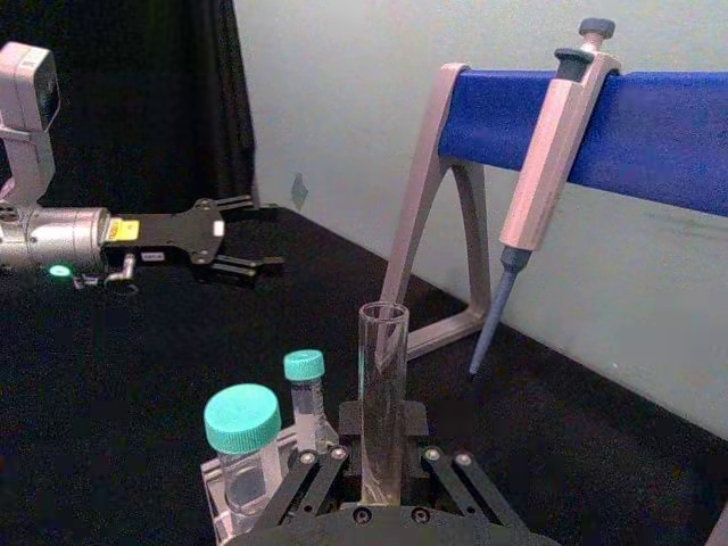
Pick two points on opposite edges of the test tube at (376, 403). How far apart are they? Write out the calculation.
Actual size ≈ 1.4 cm
Endpoints: (360, 403), (404, 403)
Size in pixels = 404 - 360 = 44 px
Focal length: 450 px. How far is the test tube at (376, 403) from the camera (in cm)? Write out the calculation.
Depth = focal length * actual size / size in pixels = 450 * 1.4 / 44 = 14.3 cm
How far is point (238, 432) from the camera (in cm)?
19.5
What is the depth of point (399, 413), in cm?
14.2
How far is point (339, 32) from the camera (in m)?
0.645
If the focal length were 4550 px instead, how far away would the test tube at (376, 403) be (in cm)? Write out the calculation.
Depth = focal length * actual size / size in pixels = 4550 * 1.4 / 44 = 144.8 cm
